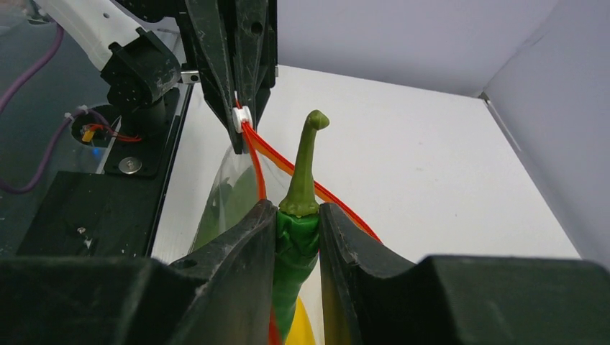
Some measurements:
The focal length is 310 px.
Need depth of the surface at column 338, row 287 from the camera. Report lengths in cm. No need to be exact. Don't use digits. Eight centimetres.
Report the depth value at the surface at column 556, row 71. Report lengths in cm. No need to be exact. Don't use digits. Sixty-six centimetres.
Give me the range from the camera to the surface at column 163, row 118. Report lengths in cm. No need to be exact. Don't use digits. Forty-eight centimetres.
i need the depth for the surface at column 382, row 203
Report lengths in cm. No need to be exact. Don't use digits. Fifty-one centimetres.
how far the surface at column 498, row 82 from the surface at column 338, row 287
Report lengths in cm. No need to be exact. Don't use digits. Ninety-one centimetres.
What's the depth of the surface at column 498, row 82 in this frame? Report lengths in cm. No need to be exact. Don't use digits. Eighty centimetres.
